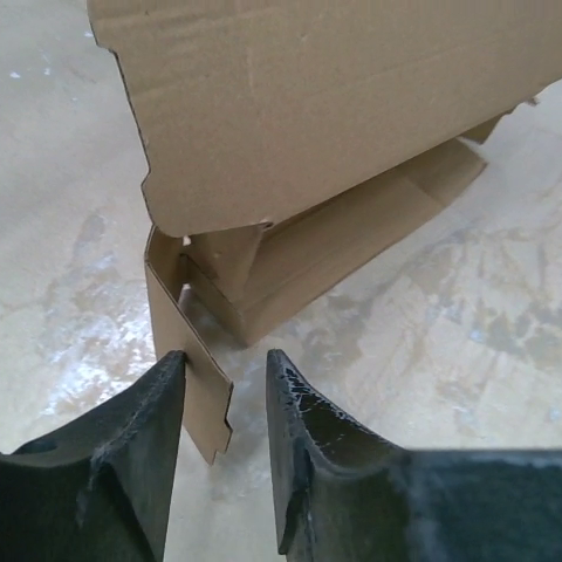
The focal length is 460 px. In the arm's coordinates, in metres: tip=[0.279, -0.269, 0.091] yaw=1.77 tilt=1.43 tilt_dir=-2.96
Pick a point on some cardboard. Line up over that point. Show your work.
Cardboard: at (274, 104)
Where the gripper would land: (216, 430)
Offset right in the picture ≈ 0.010 m
Offset up in the picture ≈ 0.053 m
Picture right, in the arm's axes = (cos(yaw), sin(yaw)) = (cos(1.77), sin(1.77)) = (-0.198, 0.980)
Picture up, in the arm's axes = (-sin(yaw), cos(yaw)) = (-0.980, -0.198)
Move = offset right × picture right + offset up × picture up = 0.010 × (-0.198, 0.980) + 0.053 × (-0.980, -0.198) = (-0.054, -0.001) m
Target = tip + move = (0.279, -0.269) + (-0.054, -0.001) = (0.225, -0.270) m
Length of the move = √((-0.054)² + (-0.001)²) = 0.054 m
Lined up to begin with (within 0.02 m)? 0.054 ≥ 0.02, so no
